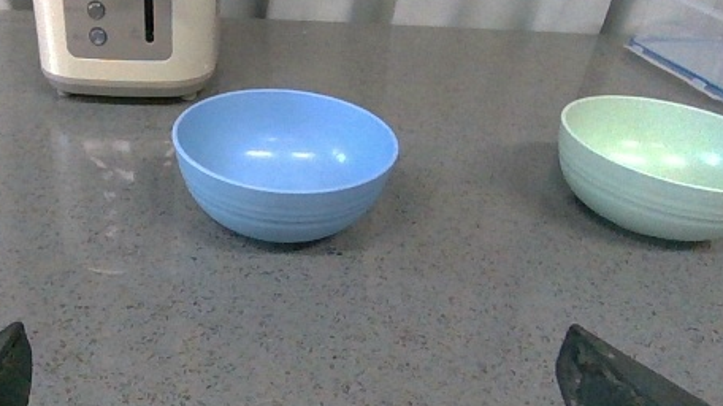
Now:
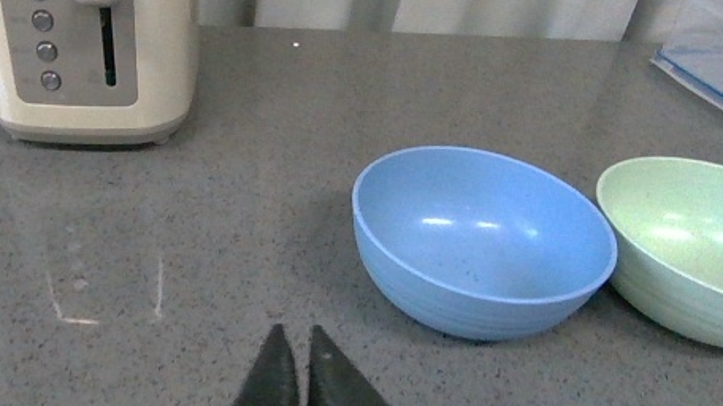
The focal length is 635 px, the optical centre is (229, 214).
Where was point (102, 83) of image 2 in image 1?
[142, 39]
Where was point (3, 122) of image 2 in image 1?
[53, 77]
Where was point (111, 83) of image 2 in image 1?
[150, 39]
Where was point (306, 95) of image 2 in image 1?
[315, 69]
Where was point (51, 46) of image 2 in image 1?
[100, 5]
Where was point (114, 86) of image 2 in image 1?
[152, 42]
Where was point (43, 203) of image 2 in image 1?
[90, 140]
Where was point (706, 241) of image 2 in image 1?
[663, 167]
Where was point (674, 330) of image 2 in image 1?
[633, 227]
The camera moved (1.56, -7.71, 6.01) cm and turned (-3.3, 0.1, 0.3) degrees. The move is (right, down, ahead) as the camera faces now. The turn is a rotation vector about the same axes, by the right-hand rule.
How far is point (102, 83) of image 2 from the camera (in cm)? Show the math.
Match in image 1: (142, 39)
Lens distortion: small
Without the rotation = (142, 39) rotated by (3.3, -0.1, -0.3) degrees = (138, -1)
Shift in y = -1 - 83 = -84 px
Pixels from centre = -1 - 214 = -215 px
Depth = (focal length · move down - pixels from centre · move ahead) / shift = (635 · (-7.71) - (-215) · 6.01) / (-84) = (-4895.85 - (-1292.15)) / (-84) = -3603.7 / (-84) = 42.9 cm
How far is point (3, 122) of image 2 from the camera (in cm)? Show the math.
Match in image 1: (53, 77)
Lens distortion: small
Without the rotation = (53, 77) rotated by (3.3, -0.1, -0.3) degrees = (48, 39)
Shift in y = 39 - 122 = -83 px
Pixels from centre = 39 - 214 = -175 px
Depth = (focal length · move down - pixels from centre · move ahead) / shift = (635 · (-7.71) - (-175) · 6.01) / (-83) = (-4895.85 - (-1051.75)) / (-83) = -3844.1 / (-83) = 46.3 cm
